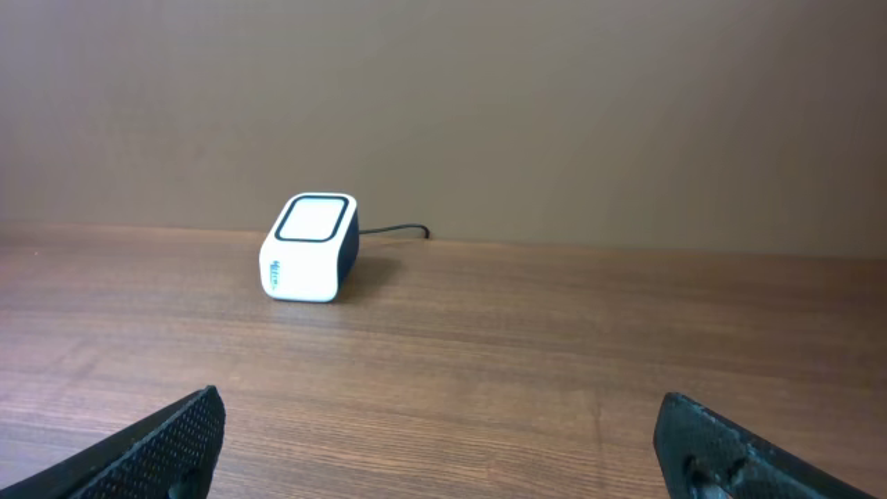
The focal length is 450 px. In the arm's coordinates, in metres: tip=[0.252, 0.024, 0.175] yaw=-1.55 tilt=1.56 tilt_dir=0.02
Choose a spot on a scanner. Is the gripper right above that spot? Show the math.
Scanner: at (311, 248)
Going straight down, the gripper lands: below the picture
Gap right in the picture ≈ -0.140 m
Gap up in the picture ≈ 0.362 m
Picture right, in the arm's axes = (cos(yaw), sin(yaw)) = (cos(-1.55), sin(-1.55)) = (0.021, -1.000)
Picture up, in the arm's axes = (-sin(yaw), cos(yaw)) = (1.000, 0.021)
Move = gap right × picture right + gap up × picture up = -0.140 × (0.021, -1.000) + 0.362 × (1.000, 0.021) = (0.359, 0.148) m
Target = tip + move = (0.252, 0.024) + (0.359, 0.148) = (0.611, 0.172) m
Length of the move = √(0.359² + 0.148²) = 0.388 m
Lined up (within 0.02 m)? 0.388 ≥ 0.02, so no
